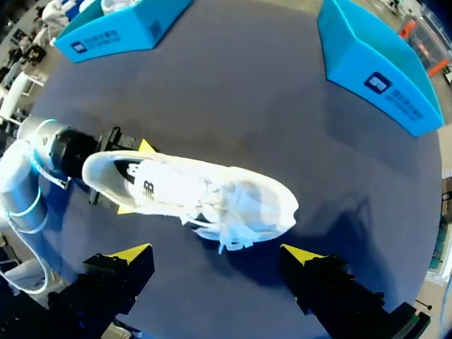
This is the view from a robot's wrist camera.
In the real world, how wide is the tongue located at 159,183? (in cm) It measures about 4.0 cm.
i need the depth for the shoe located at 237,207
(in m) The shoe located at 237,207 sits about 0.192 m away.
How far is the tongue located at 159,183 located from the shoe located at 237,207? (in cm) Somewhere around 8.8 cm.
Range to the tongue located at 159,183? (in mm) Close to 180 mm.
